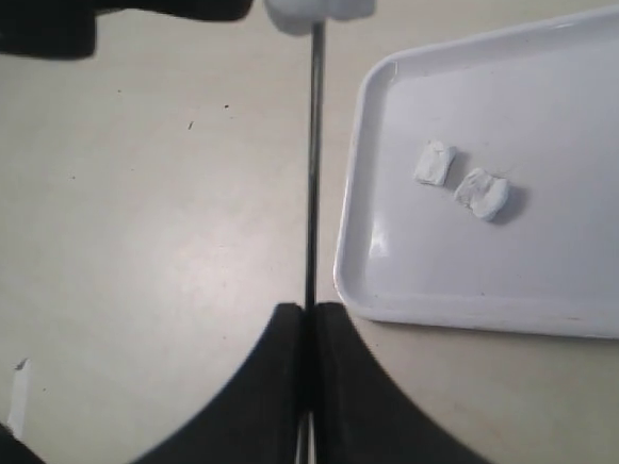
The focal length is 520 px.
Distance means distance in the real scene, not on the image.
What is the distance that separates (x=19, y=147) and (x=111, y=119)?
0.164 m

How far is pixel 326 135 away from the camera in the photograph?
39.6 cm

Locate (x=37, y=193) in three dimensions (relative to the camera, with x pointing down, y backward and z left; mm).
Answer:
(-43, -578, 296)

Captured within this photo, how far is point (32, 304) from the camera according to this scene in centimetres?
50.4

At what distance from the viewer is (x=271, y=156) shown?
0.417 m

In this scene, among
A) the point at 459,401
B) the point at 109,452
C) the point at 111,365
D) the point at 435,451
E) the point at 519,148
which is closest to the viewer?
the point at 435,451

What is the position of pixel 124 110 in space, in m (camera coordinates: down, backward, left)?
(-0.129, -0.553, 0.196)

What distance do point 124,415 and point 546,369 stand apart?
291 mm

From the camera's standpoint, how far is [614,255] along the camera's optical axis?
0.872 ft

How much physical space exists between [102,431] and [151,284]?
0.111m

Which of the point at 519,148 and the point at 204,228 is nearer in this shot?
the point at 519,148

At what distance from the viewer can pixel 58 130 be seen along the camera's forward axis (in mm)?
609

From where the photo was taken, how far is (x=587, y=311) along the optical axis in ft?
0.861

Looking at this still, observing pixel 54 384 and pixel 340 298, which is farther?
pixel 54 384

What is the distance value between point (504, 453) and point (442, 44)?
0.257 m

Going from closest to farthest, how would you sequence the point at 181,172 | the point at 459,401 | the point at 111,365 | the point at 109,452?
the point at 459,401 → the point at 109,452 → the point at 111,365 → the point at 181,172

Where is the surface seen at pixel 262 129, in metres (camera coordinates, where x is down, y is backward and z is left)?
(-0.086, -0.434, 0.039)

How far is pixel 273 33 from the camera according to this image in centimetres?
47.5

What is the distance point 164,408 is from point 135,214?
179 millimetres

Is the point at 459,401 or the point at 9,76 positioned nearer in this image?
the point at 459,401

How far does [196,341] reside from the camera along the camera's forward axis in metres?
0.386

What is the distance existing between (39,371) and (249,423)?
1.501 feet

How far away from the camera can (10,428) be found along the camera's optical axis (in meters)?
0.452
